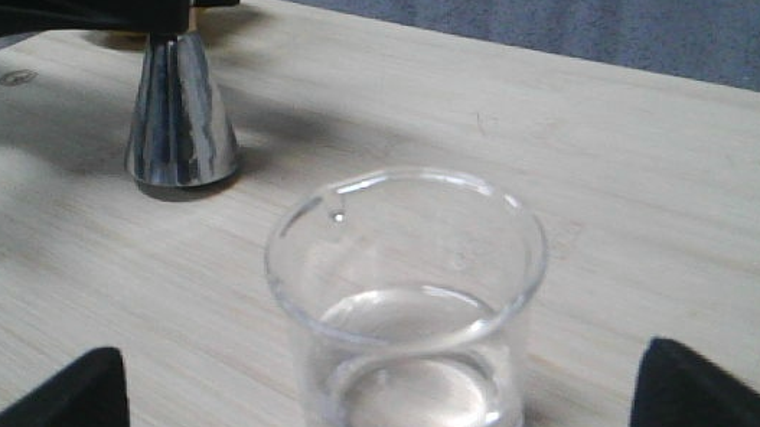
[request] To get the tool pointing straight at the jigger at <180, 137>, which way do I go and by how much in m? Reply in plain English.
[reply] The in-plane displacement between the gripper axis and the jigger at <180, 137> amounts to 0.069 m to the left and 0.008 m up.
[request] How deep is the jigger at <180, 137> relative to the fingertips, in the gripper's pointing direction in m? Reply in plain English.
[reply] The remaining forward travel before the fingers are even with the jigger at <180, 137> is 0.131 m.
